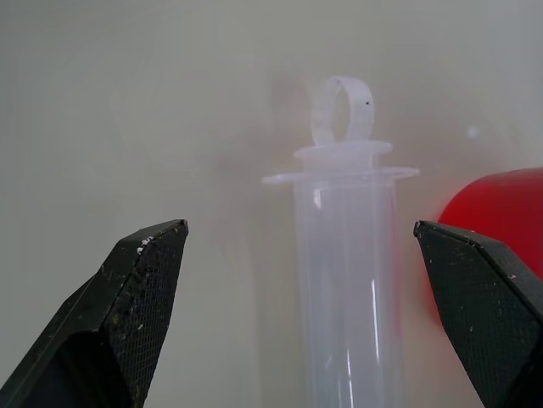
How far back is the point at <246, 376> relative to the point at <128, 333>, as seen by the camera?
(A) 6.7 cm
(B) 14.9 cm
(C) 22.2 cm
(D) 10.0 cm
A
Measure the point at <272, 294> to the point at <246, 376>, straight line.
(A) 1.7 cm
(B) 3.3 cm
B
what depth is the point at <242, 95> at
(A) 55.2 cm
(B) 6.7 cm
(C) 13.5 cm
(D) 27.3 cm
C
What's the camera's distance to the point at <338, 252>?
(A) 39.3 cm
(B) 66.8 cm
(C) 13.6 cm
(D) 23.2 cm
C
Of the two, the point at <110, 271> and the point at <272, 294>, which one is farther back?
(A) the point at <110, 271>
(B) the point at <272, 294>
B
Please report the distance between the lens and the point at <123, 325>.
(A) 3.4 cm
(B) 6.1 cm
B
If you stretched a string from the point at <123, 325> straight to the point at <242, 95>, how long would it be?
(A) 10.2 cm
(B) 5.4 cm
A
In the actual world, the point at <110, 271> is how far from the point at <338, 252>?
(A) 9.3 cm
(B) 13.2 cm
A
